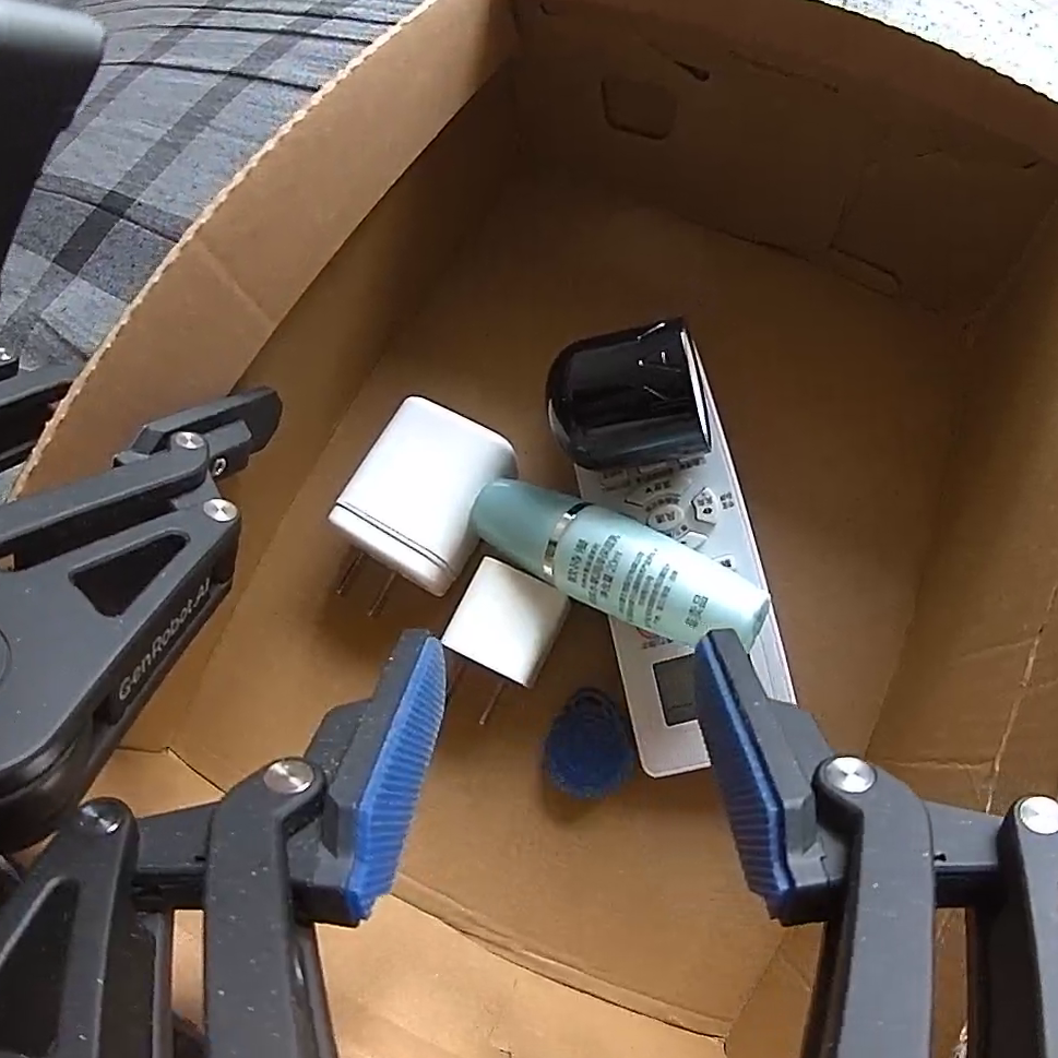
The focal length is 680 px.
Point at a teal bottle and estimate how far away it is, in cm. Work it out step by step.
Location: (640, 574)
Edge pixels: (595, 608), (638, 521)
Span in the image = sqrt((638 - 595)^2 + (608 - 521)^2) = 97 px
True span: about 2.5 cm
Depth = focal length * true span / span in the image = 680 * 2.5 / 97 = 17.5 cm
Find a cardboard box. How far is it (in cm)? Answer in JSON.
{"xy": [1000, 480], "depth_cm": 17.1}
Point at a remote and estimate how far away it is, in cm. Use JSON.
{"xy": [736, 526], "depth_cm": 19.4}
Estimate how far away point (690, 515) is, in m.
0.198
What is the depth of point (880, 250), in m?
0.237
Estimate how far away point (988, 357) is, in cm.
21.3
